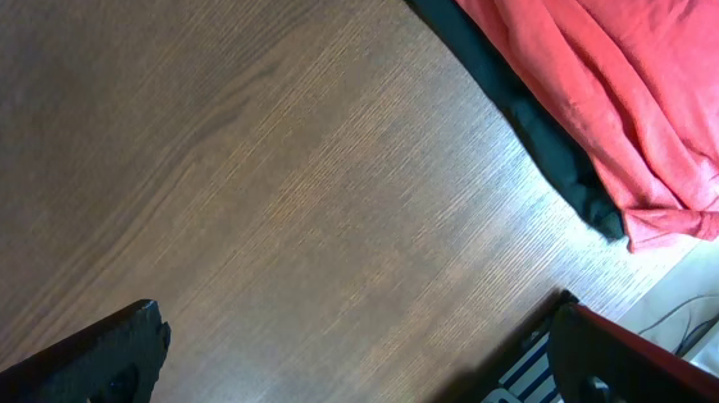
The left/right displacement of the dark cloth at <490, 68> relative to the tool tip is 0.105 m to the right.
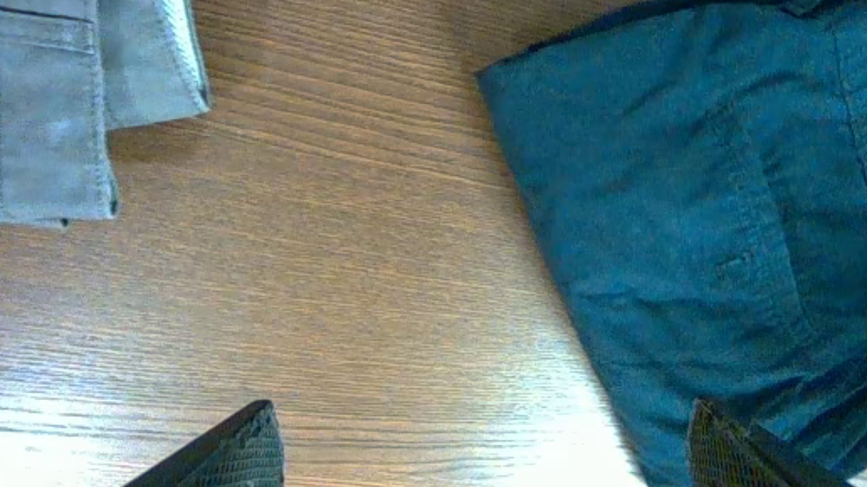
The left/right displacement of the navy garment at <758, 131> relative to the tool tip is 0.145 m to the right.
